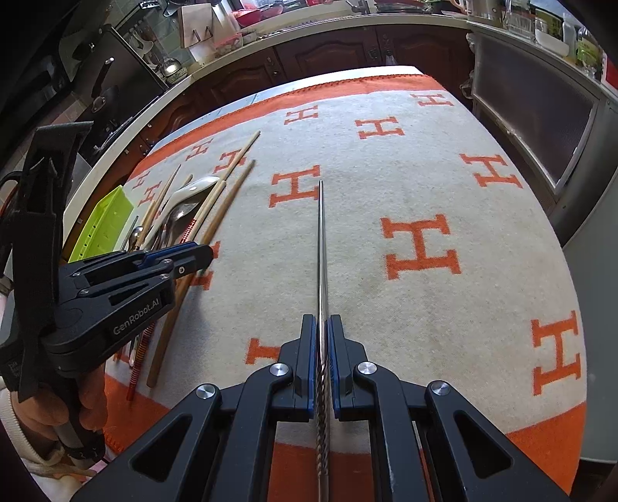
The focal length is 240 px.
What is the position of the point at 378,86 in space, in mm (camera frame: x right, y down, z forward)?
(88, -269, 273)

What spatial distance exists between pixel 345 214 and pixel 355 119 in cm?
14.8

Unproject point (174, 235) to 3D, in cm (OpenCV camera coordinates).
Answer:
(-15.3, -3.1, 21.4)

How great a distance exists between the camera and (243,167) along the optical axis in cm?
23.8

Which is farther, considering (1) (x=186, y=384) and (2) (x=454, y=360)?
(1) (x=186, y=384)

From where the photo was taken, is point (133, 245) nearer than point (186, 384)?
No

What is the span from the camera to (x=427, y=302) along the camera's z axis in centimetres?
12.3

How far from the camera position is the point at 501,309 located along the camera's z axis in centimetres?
10.6

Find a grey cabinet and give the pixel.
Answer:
[541, 128]

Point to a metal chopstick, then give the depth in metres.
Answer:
(321,239), 0.160 metres

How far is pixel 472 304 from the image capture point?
114mm

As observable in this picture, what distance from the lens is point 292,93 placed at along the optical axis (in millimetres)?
325

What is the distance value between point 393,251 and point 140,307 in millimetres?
148

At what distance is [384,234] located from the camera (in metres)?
0.151

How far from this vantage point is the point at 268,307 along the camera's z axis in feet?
0.485

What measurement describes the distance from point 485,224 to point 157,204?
36.4 centimetres

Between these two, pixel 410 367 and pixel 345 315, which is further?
pixel 345 315

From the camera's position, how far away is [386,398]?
2.41 inches

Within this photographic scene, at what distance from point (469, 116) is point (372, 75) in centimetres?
21.6
